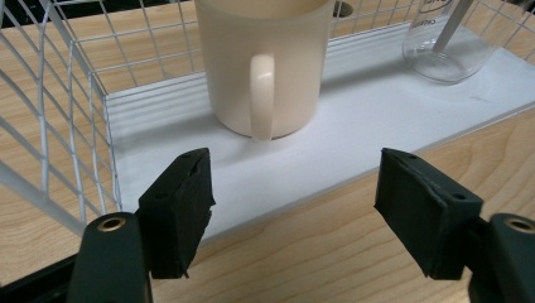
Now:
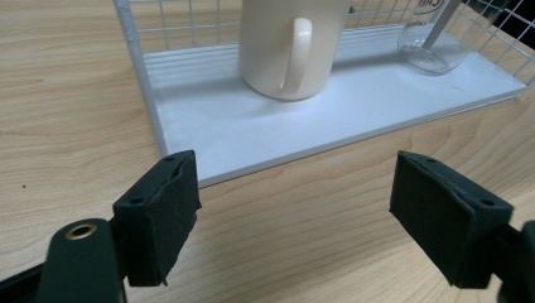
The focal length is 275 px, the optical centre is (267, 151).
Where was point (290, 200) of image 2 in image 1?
[273, 268]
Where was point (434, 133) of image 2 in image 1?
[452, 158]
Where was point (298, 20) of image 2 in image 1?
[256, 60]
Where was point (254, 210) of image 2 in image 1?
[228, 285]
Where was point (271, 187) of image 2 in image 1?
[250, 252]
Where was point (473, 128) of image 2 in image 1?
[502, 146]
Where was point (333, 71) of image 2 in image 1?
[325, 92]
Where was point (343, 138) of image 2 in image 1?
[337, 182]
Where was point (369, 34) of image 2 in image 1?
[368, 40]
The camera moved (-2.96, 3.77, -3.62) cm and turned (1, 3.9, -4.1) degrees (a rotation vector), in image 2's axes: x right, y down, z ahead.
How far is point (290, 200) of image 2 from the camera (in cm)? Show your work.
In image 1: (273, 268)
Lens distortion: small
Corrected for the turn = (273, 268) rotated by (-1, -3.9, 4.1) degrees = (246, 273)
Shift in y = 273 − 200 = 73 px
Pixels from centre = 273 − 151 = 122 px
Depth = (focal length × move down − pixels from centre × move ahead) / shift = (275 × 3.77 − 122 × (-3.62)) / 73 = (1036.75 − (-441.64)) / 73 = 1478.39 / 73 = 20.3 cm
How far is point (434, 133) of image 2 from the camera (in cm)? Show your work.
In image 1: (452, 158)
Lens distortion: small
Corrected for the turn = (452, 158) rotated by (-1, -3.9, 4.1) degrees = (425, 174)
Shift in y = 174 − 133 = 41 px
Pixels from centre = 174 − 151 = 23 px
Depth = (focal length × move down − pixels from centre × move ahead) / shift = (275 × 3.77 − 23 × (-3.62)) / 41 = (1036.75 − (-83.26)) / 41 = 1120.01 / 41 = 27.3 cm
